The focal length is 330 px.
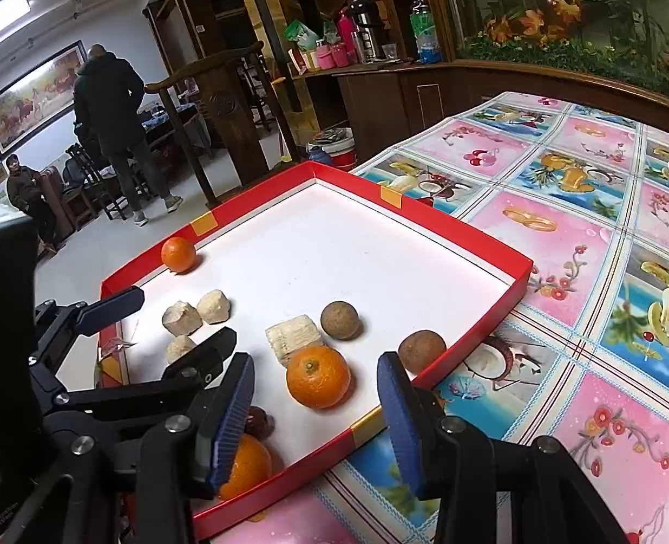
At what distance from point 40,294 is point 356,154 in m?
2.92

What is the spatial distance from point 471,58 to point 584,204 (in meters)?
1.25

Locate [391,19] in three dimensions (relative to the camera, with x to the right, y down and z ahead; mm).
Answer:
(286, -1171, 1209)

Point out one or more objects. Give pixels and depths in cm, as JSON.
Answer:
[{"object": "dark date", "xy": [259, 422], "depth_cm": 15.5}, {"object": "red-rimmed white tray", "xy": [480, 246], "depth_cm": 21.2}]

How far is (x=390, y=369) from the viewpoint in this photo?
0.10 m

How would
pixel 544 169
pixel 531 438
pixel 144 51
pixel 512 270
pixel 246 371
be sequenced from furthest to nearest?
pixel 144 51, pixel 544 169, pixel 512 270, pixel 531 438, pixel 246 371

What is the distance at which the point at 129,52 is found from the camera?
10.742ft

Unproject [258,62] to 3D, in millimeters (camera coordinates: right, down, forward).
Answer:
(-258, -753, 1005)

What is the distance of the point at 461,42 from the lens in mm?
1114

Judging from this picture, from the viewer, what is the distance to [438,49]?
1.15 meters

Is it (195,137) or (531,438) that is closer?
(531,438)

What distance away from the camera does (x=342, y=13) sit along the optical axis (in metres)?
1.50

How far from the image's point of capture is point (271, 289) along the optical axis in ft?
0.80

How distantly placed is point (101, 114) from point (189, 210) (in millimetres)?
1078

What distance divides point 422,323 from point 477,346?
0.118 feet

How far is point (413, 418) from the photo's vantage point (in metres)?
0.08

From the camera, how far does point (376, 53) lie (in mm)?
1478

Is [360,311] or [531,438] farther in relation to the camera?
[360,311]
